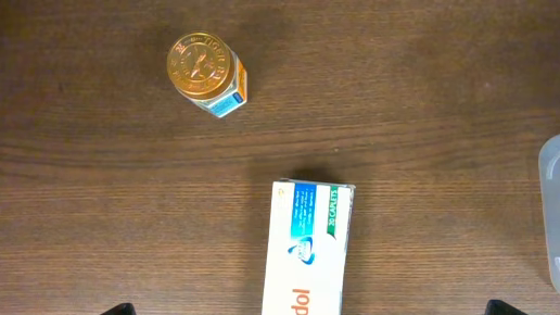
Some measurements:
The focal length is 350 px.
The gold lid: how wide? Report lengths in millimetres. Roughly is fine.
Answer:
Approx. 39 millimetres.
